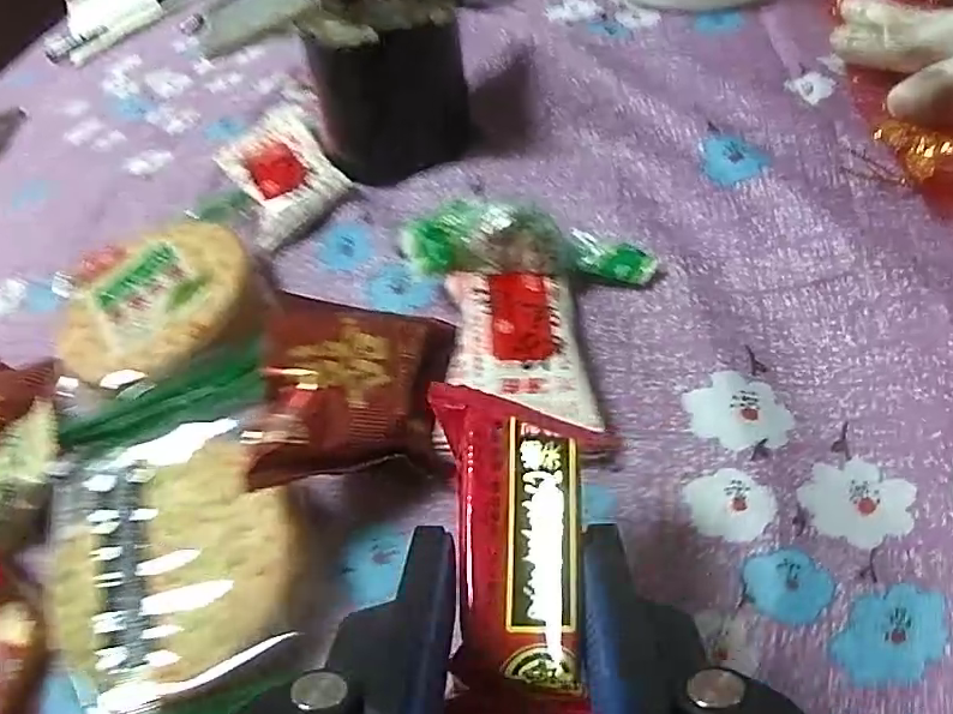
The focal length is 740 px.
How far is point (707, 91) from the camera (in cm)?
26.1
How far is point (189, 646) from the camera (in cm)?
14.4
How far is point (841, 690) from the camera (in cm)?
12.9
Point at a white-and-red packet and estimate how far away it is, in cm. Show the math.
Pixel: (522, 346)
Opposite edges: (452, 354), (579, 352)
Apparent size = √((579 - 452)² + (354 - 352)²) = 127 px
True size ≈ 3.2 cm
Depth = focal length · true size / apparent size = 740 · 3.2 / 127 = 18.6 cm
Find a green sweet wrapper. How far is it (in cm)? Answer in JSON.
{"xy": [510, 244], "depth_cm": 20.3}
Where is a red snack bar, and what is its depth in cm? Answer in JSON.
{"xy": [528, 556], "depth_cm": 11.3}
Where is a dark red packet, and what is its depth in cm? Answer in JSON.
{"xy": [348, 388], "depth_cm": 17.1}
